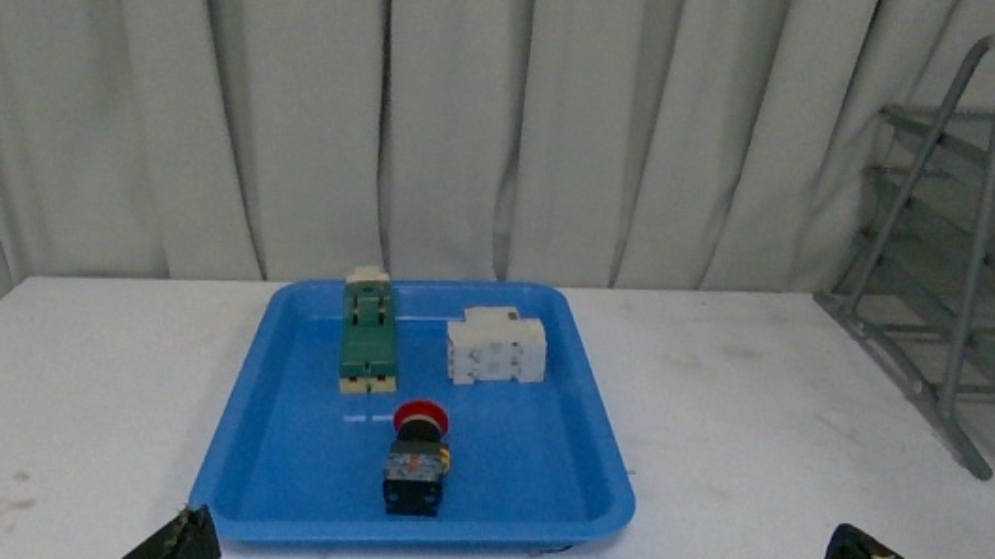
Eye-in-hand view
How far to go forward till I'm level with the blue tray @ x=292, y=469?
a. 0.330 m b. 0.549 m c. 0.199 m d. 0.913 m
a
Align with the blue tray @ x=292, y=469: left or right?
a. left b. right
a
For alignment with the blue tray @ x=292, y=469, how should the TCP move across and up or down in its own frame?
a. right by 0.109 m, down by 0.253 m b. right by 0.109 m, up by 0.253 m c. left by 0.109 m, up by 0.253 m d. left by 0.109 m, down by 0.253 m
d
